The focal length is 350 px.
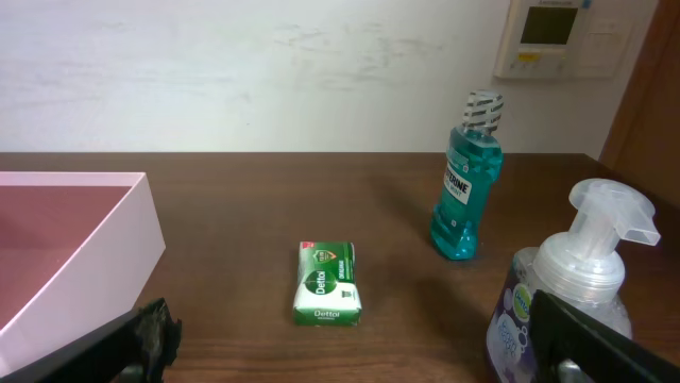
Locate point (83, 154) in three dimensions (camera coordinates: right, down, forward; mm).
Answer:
(-435, -61, 586)

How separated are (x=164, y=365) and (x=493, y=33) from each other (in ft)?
2.08

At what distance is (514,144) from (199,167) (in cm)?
57.9

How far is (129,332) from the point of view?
2.92 inches

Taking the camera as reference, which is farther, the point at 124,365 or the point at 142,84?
the point at 142,84

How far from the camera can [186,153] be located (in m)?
0.60

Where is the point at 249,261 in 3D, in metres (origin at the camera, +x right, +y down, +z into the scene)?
(-0.093, 0.075, 0.367)

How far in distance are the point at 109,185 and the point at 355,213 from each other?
0.28 metres

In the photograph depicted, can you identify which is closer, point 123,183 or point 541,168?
point 123,183

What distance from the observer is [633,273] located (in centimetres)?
37.4

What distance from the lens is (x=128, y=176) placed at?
334 mm

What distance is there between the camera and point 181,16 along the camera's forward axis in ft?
1.67

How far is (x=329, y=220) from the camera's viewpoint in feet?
1.45

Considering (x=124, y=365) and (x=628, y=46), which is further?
(x=628, y=46)

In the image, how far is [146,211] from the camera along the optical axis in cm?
32.9

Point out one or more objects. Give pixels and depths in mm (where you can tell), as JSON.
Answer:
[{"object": "wall thermostat", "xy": [550, 38], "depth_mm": 561}, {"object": "green soap packet", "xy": [326, 282], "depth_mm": 300}, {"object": "teal mouthwash bottle", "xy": [465, 182], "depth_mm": 347}, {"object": "pump bottle", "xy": [570, 293]}]

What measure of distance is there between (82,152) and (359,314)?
0.58 meters

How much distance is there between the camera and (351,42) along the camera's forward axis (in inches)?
21.50
